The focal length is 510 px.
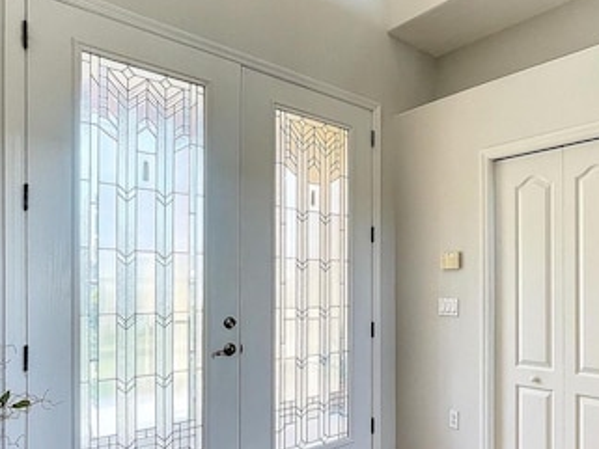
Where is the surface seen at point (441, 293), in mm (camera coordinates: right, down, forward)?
(934, 452, 3145)

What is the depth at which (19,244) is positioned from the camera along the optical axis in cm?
238

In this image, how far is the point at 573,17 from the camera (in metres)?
3.08

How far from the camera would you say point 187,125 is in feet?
9.27

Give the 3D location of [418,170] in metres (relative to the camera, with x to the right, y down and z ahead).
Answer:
(0.83, -0.36, 3.40)

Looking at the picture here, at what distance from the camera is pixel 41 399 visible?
2.35 meters

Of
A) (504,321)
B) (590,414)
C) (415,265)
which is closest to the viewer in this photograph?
(590,414)

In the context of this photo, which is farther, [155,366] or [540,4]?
[540,4]

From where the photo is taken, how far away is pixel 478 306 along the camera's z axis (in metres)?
2.87

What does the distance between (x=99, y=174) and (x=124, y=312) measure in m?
0.63

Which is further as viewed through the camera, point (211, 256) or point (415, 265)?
point (415, 265)

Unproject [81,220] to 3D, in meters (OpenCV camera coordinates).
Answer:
(-0.91, 0.01, 2.51)

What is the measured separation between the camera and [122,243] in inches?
102

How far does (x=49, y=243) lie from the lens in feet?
7.98

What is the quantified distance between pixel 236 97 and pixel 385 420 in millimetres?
2252

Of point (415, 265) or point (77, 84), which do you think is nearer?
point (77, 84)

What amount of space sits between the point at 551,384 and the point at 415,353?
1.02 meters

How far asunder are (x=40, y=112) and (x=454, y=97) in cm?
217

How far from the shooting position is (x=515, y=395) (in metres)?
2.66

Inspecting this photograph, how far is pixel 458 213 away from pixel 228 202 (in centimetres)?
137

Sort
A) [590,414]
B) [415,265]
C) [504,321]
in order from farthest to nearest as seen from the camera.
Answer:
[415,265], [504,321], [590,414]

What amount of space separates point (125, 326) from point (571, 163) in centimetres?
237

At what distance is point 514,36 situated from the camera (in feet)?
11.3
